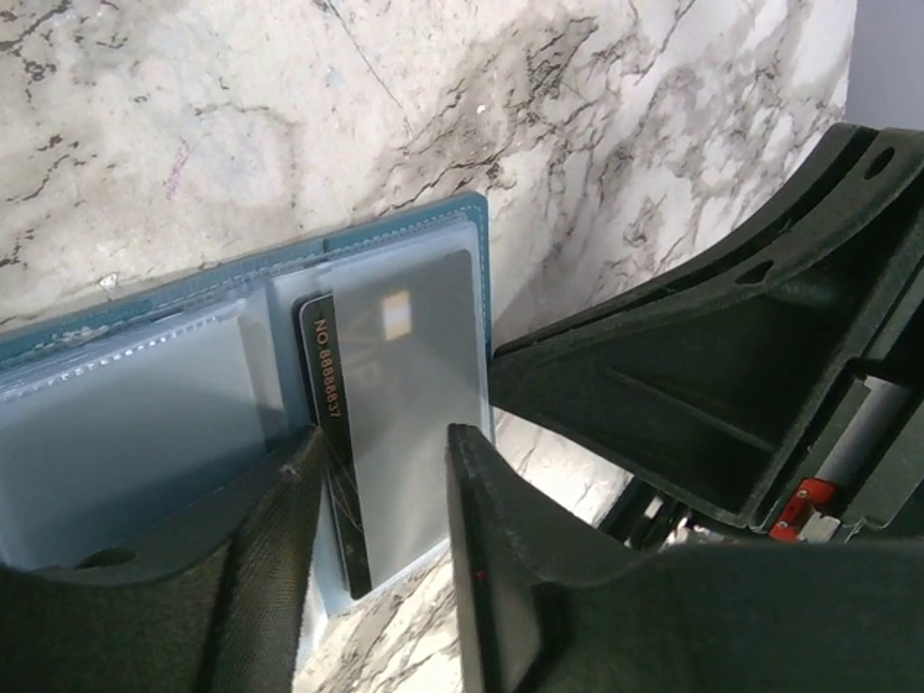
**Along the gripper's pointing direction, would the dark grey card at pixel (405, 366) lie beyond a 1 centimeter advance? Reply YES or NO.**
YES.

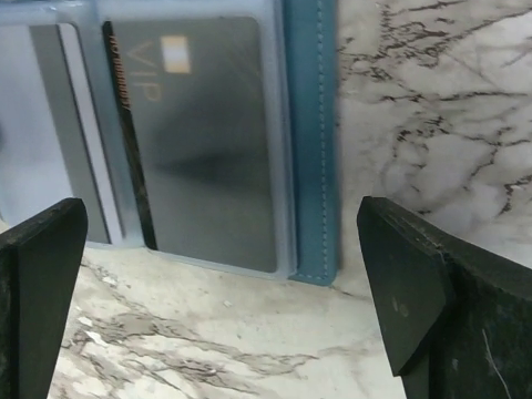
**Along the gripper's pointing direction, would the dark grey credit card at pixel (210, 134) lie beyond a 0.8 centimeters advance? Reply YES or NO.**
YES.

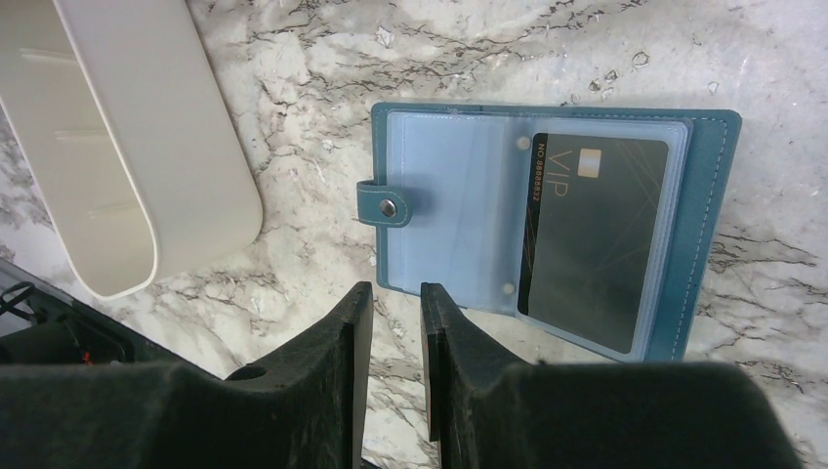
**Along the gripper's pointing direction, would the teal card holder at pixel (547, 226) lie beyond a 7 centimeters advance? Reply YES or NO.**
NO.

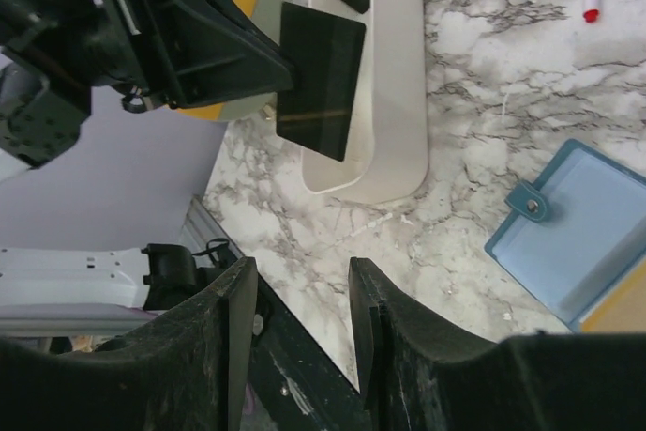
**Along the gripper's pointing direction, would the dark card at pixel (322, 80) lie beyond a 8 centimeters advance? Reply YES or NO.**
YES.

